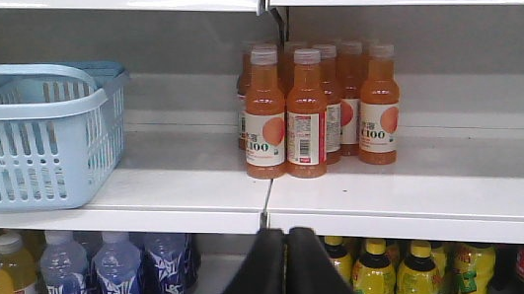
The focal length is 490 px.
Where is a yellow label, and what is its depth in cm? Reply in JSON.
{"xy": [417, 289], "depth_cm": 75.0}
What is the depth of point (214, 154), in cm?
87.0
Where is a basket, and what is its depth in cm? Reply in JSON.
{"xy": [48, 142], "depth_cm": 61.6}
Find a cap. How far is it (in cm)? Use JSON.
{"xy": [303, 55], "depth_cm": 72.3}
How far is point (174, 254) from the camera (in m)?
0.87
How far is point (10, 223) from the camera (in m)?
0.68
